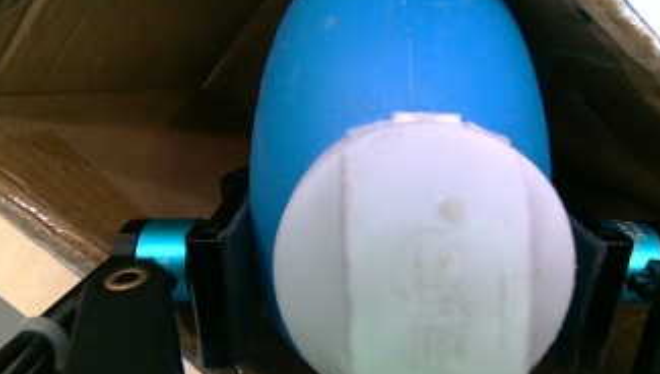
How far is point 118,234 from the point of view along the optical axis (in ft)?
0.258

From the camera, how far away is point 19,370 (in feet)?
0.208

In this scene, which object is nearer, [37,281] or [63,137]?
[63,137]

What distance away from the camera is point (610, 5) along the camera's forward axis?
64 mm

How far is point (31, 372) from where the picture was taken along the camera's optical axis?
0.065 m

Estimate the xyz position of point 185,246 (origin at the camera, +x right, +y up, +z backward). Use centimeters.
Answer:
(-2.5, -1.0, -7.7)

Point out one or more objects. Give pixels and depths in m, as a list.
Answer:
- blue-and-white bulb (397, 157): 0.059 m

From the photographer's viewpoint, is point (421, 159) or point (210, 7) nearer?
point (421, 159)

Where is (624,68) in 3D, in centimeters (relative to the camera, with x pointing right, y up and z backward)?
(5.0, 2.0, -7.1)

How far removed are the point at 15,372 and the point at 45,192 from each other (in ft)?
0.125

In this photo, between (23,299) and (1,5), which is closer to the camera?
(1,5)

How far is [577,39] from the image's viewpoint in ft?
0.255

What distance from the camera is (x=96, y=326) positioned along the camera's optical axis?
62 mm

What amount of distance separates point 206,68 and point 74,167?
5.31 inches

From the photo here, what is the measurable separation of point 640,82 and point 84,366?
93mm

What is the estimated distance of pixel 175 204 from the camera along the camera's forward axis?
121 millimetres

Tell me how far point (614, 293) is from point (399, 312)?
47 mm

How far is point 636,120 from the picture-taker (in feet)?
0.272
